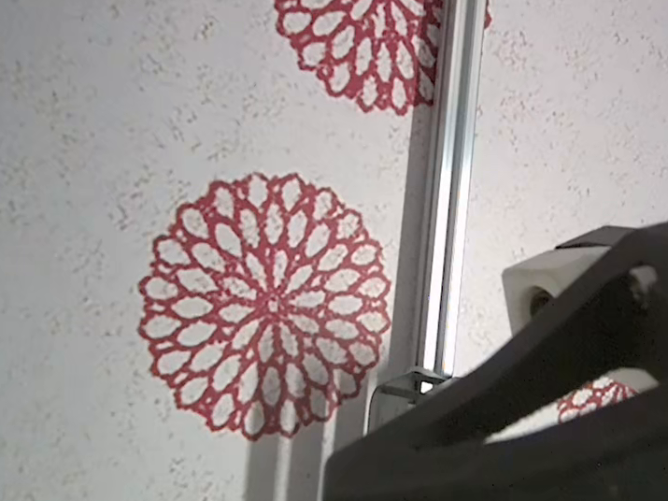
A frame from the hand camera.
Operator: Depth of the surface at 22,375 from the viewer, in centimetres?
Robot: The z-distance from the camera to the surface at 22,375 is 48.4 centimetres.
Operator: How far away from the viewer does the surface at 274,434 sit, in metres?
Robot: The surface at 274,434 is at a depth of 0.533 metres.
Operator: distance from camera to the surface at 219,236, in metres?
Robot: The range from the camera to the surface at 219,236 is 0.518 metres.
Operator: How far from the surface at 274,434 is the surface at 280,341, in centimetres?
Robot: Straight-line distance, the surface at 280,341 to the surface at 274,434: 7.3 centimetres.
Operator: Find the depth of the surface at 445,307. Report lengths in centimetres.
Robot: Along the camera's viewing axis, the surface at 445,307 is 53.4 centimetres out.
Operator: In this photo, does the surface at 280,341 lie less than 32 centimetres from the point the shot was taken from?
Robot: No
